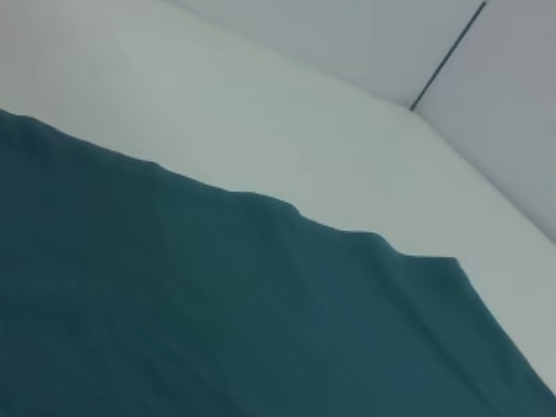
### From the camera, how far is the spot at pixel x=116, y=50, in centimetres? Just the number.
80.2

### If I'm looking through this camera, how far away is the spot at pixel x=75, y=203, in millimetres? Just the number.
538

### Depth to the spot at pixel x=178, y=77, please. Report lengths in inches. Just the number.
32.7

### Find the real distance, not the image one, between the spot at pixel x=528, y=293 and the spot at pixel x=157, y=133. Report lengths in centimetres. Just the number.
34.5

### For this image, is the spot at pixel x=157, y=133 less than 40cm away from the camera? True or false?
false

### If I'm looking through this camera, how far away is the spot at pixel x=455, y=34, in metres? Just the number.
1.205

